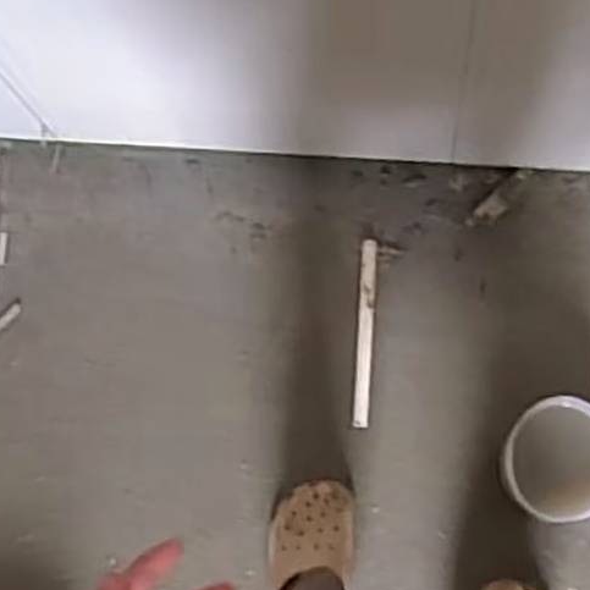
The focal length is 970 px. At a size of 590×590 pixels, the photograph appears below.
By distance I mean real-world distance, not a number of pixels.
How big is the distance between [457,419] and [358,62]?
524mm

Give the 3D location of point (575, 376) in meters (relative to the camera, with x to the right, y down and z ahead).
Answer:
(0.412, 0.120, 1.387)

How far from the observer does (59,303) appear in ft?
4.968

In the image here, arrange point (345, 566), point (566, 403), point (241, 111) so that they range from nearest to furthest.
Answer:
1. point (566, 403)
2. point (345, 566)
3. point (241, 111)

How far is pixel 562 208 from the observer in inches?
56.26

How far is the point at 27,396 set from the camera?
1480mm

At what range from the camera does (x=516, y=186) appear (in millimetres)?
1445

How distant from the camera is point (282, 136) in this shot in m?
1.473

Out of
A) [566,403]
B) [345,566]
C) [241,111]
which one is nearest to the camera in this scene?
[566,403]

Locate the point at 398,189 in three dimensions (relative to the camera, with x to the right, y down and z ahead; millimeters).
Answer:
(158, -158, 1461)

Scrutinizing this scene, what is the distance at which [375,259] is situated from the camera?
4.705 feet

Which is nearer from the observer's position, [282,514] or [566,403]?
[566,403]

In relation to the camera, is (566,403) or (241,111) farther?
(241,111)

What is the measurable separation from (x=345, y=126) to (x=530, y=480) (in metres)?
0.576

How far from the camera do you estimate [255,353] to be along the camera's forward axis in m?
1.451

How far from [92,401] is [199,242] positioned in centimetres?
28.9

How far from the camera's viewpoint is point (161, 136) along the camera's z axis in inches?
59.53

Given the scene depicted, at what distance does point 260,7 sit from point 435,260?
0.436 metres

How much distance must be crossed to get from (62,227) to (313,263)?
399 millimetres

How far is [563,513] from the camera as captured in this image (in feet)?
4.018

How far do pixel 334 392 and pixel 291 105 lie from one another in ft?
1.403

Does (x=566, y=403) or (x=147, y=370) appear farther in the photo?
(x=147, y=370)

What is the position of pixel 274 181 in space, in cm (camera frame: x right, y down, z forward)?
(-3.0, -17.3, 149.1)
